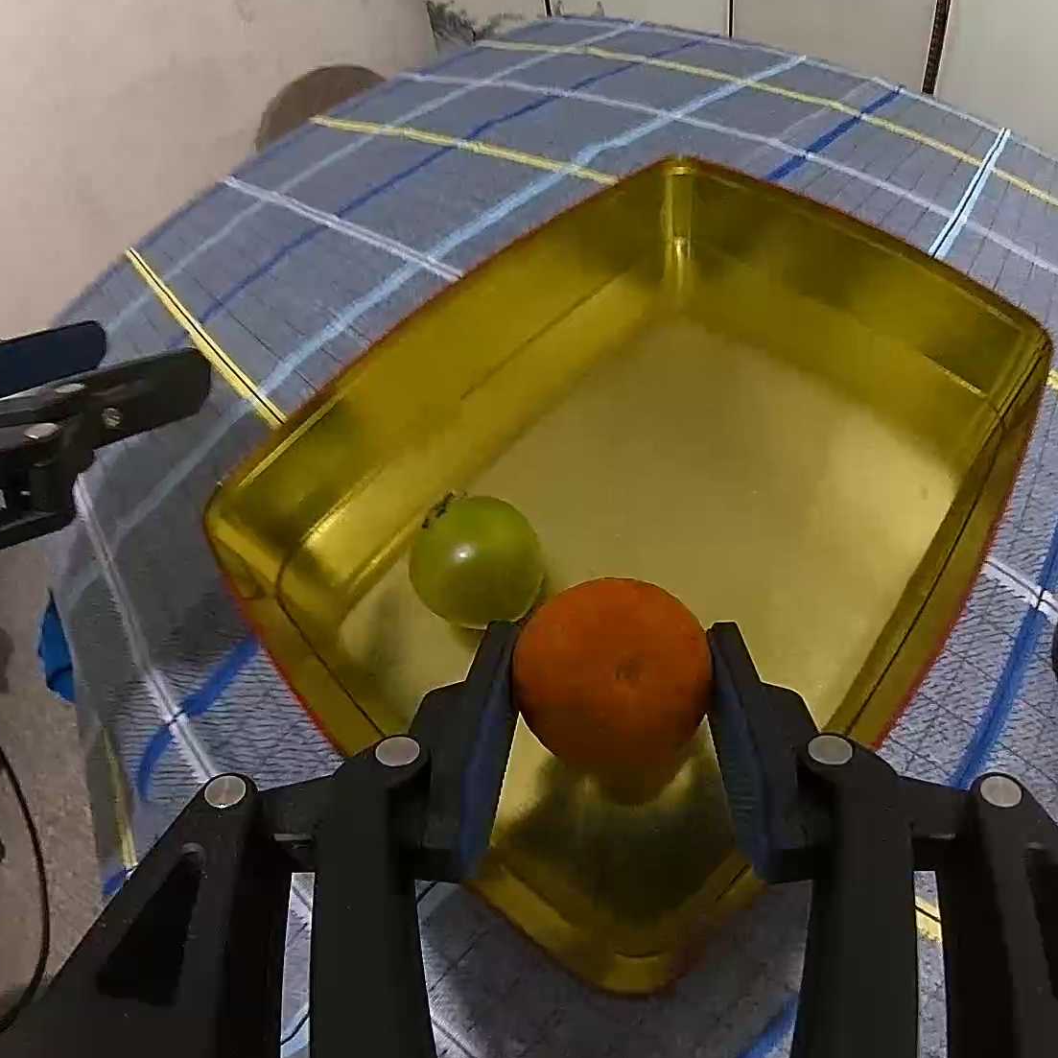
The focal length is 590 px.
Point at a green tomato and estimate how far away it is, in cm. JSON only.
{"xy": [476, 556], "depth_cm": 15.1}
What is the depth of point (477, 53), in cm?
49.9
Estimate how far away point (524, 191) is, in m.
0.307
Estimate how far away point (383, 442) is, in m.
0.196
